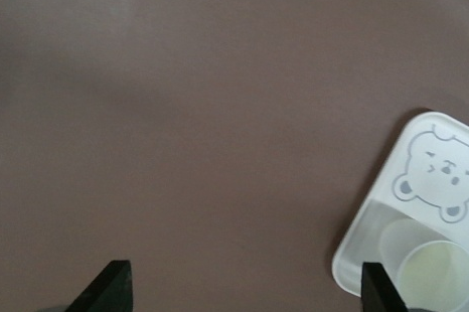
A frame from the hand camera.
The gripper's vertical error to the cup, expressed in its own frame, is 10 centimeters down.
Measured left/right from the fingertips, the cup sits 17 centimeters to the right.
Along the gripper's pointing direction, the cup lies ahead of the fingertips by 20 centimeters.
